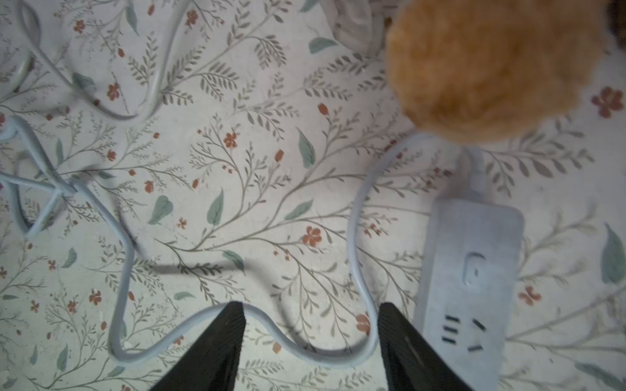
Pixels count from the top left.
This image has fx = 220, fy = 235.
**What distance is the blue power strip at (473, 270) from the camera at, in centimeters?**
Approx. 13.3 cm.

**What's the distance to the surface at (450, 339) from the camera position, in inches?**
Approx. 5.4 in.

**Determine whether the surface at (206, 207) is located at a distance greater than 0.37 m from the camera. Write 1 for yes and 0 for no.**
0

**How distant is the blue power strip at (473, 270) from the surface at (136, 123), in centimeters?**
Approx. 30.5 cm.

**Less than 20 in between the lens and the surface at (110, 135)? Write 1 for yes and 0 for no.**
1

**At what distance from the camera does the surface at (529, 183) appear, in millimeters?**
Approx. 148 mm.

